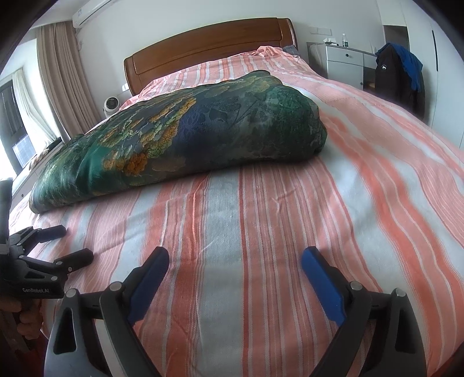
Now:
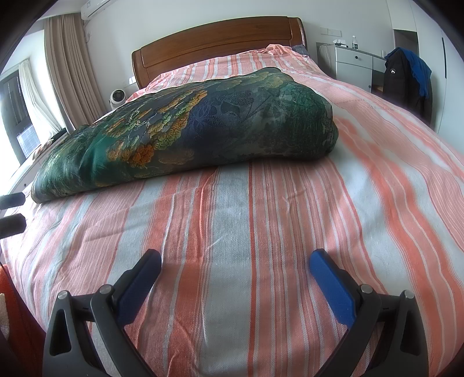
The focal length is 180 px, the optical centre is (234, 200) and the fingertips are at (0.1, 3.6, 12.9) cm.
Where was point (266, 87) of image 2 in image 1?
[253, 91]
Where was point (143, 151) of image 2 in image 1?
[137, 160]
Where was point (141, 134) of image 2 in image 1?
[134, 143]
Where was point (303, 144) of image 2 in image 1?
[291, 146]
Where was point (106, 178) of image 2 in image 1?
[103, 187]
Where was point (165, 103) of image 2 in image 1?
[156, 112]
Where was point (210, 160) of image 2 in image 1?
[201, 166]
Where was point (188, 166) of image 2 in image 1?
[181, 173]
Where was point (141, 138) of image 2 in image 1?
[134, 147]
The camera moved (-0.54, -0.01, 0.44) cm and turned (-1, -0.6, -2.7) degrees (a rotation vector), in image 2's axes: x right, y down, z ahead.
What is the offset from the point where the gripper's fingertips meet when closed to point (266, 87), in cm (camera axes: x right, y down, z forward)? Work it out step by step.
Match in image 1: (253, 91)
Lens distortion: too large to triangulate
Depth ≈ 12.6 cm
Right of the camera ≈ 2.7 cm
Down from the camera ≈ -9.4 cm
From the fingertips = (right, down, depth) - fingertips = (2.7, -9.4, 12.6) - (0.1, 3.6, 12.9) = (2.6, -13.0, -0.3) cm
If I closed now, would that point be between the fingertips? no
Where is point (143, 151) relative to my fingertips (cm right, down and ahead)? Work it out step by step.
Match in image 1: (137, 160)
Lens distortion: too large to triangulate
Depth ≈ 14.3 cm
Right of the camera ≈ -8.1 cm
Down from the camera ≈ -4.4 cm
From the fingertips = (right, down, depth) - fingertips = (-8.1, -4.4, 14.3) - (0.1, 3.6, 12.9) = (-8.2, -8.0, 1.4) cm
If I closed now, would that point be between the fingertips? no
